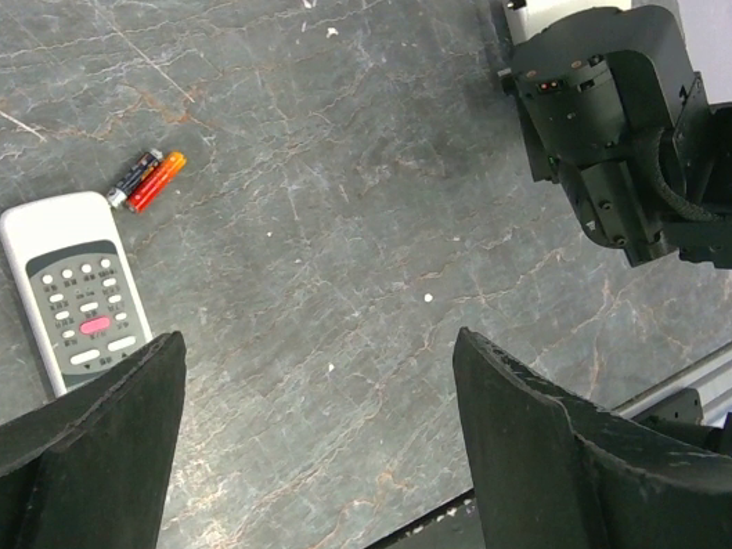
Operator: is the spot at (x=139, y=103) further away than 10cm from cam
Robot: Yes
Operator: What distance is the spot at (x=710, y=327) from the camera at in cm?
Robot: 68.6
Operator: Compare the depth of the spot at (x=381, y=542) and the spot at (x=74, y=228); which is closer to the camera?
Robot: spot at (x=74, y=228)
